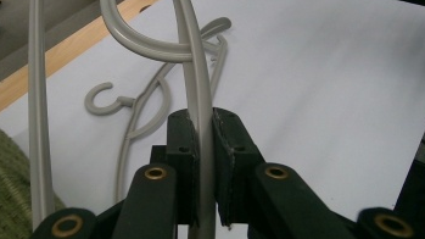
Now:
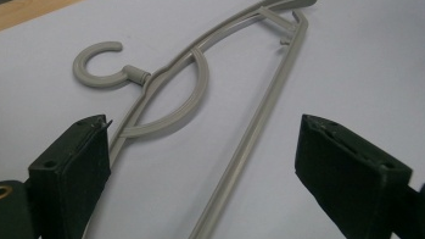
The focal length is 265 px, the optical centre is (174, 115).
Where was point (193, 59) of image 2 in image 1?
[158, 83]
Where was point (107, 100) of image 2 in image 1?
[112, 120]
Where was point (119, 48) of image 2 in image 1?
[111, 86]
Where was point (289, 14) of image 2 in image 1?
[214, 38]
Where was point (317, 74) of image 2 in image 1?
[236, 75]
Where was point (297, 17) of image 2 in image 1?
[220, 40]
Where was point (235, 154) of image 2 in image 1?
hidden
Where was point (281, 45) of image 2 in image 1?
[212, 61]
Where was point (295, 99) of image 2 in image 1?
[224, 94]
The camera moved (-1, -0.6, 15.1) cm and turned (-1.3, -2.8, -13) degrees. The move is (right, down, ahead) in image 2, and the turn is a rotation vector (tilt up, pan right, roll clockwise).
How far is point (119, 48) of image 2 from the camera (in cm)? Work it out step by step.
Same point in image 1: (111, 86)
Lens distortion: small
With the camera's turn undone = (111, 86) rotated by (1.3, 2.8, 13) degrees = (133, 68)
Shift in y = 68 - 48 = 20 px
Pixels from centre = 68 - 115 = -47 px
Depth = (focal length · move down - pixels from centre · move ahead) / shift = (265 · (-0.6) - (-47) · 15.1) / 20 = (-159 - (-709.7)) / 20 = 550.7 / 20 = 27.5 cm
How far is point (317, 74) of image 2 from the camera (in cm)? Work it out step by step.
Same point in image 1: (236, 75)
Lens distortion: small
With the camera's turn undone = (236, 75) rotated by (1.3, 2.8, 13) degrees = (258, 85)
Shift in x = 258 - 317 = -59 px
Pixels from centre = 258 - 174 = 84 px
Depth = (focal length · move right - pixels from centre · move ahead) / shift = (265 · (-1) - 84 · 15.1) / (-59) = (-265 - 1268.4) / (-59) = -1533.4 / (-59) = 26.0 cm
